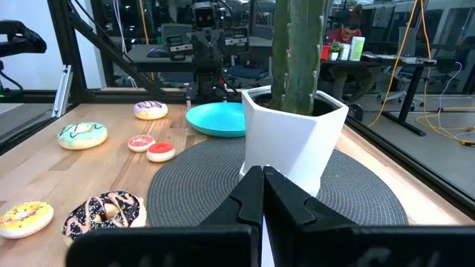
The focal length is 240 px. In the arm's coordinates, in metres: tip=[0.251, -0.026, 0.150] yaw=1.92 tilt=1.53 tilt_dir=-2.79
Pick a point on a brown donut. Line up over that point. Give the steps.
Brown donut: at (113, 210)
Going straight down, the gripper lands: below the picture
Error right in the picture ≈ -0.156 m
Error up in the picture ≈ 0.131 m
Picture right, in the arm's axes = (cos(yaw), sin(yaw)) = (cos(1.92), sin(1.92)) = (-0.342, 0.940)
Picture up, in the arm's axes = (-sin(yaw), cos(yaw)) = (-0.940, -0.342)
Move = error right · picture right + error up · picture up = -0.156 · (-0.342, 0.940) + 0.131 · (-0.940, -0.342) = (-0.070, -0.191) m
Target = tip + move = (0.251, -0.026) + (-0.070, -0.191) = (0.181, -0.217) m
Distance to move = √((-0.070)² + (-0.191)²) = 0.203 m
Lined up before the move (within 0.02 m)? 0.203 ≥ 0.02, so no
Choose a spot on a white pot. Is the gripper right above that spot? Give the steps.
White pot: at (291, 139)
Going straight down, the gripper lands: below the picture
Error right in the picture ≈ 0.053 m
Error up in the picture ≈ 0.175 m
Picture right, in the arm's axes = (cos(yaw), sin(yaw)) = (cos(1.92), sin(1.92)) = (-0.342, 0.940)
Picture up, in the arm's axes = (-sin(yaw), cos(yaw)) = (-0.940, -0.342)
Move = error right · picture right + error up · picture up = 0.053 · (-0.342, 0.940) + 0.175 · (-0.940, -0.342) = (-0.183, -0.010) m
Target = tip + move = (0.251, -0.026) + (-0.183, -0.010) = (0.068, -0.036) m
Distance to move = √((-0.183)² + (-0.010)²) = 0.183 m
Lined up (within 0.02 m)? 0.183 ≥ 0.02, so no
